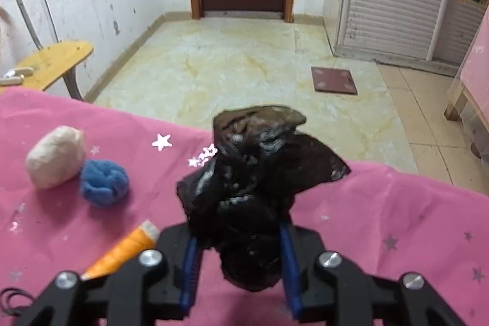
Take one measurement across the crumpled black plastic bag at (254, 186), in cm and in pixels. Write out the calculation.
Physical span: about 6.2 cm
Opposite edges: (213, 249), (302, 114)
Span in the image = sqrt((302 - 213)^2 + (249 - 114)^2) = 162 px
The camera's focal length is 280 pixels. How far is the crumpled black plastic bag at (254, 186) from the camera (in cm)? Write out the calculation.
Distance = focal length * physical span / span in the image = 280 * 6.2 / 162 = 10.7 cm
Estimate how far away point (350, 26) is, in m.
1.663
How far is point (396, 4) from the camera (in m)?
1.464
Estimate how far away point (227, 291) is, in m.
0.136
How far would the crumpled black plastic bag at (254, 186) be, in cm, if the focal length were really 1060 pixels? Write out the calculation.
Distance = focal length * physical span / span in the image = 1060 * 6.2 / 162 = 40.6 cm
